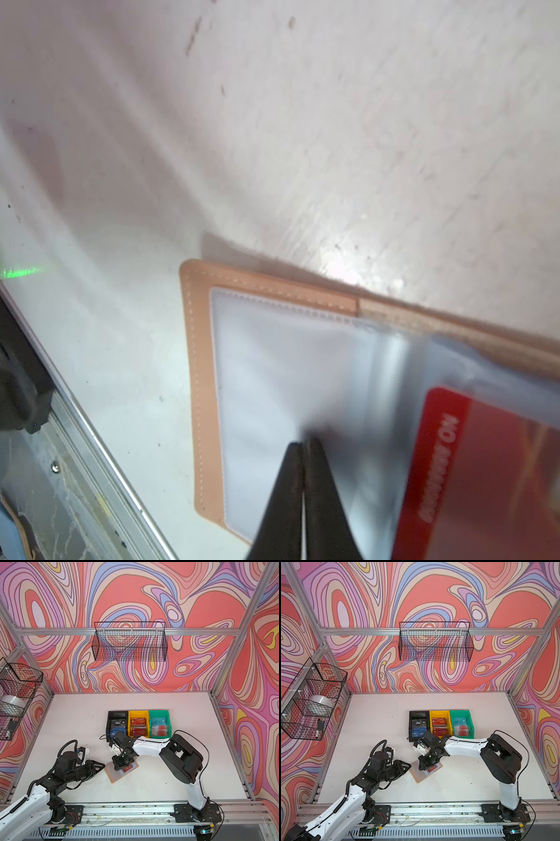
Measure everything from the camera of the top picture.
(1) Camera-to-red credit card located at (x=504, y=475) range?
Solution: roughly 6 cm
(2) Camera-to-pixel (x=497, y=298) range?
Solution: roughly 6 cm
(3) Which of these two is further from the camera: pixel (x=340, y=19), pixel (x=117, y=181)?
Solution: pixel (x=117, y=181)
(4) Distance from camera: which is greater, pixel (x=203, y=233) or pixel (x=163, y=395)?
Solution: pixel (x=163, y=395)
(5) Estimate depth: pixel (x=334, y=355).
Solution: roughly 8 cm
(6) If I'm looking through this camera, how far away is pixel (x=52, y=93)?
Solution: roughly 14 cm
